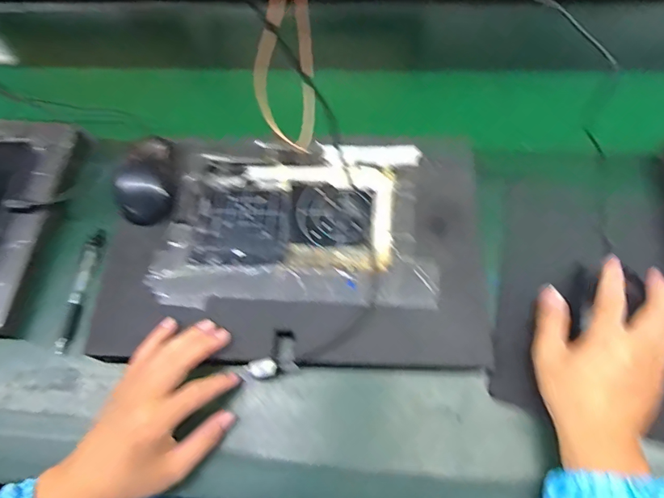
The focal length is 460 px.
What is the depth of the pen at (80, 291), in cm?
48.5
